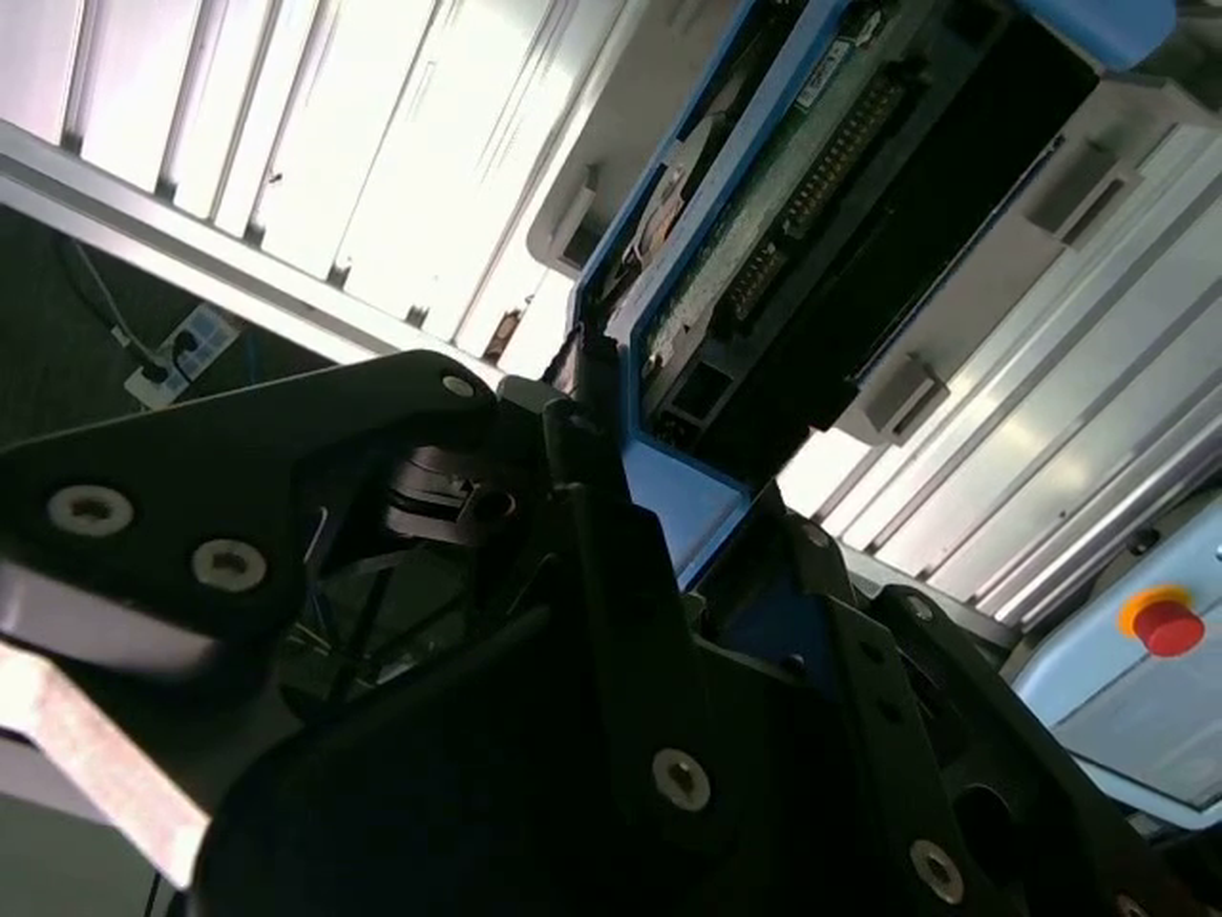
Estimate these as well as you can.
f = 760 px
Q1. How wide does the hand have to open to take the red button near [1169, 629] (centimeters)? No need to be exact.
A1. 3

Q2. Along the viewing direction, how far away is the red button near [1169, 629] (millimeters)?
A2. 379

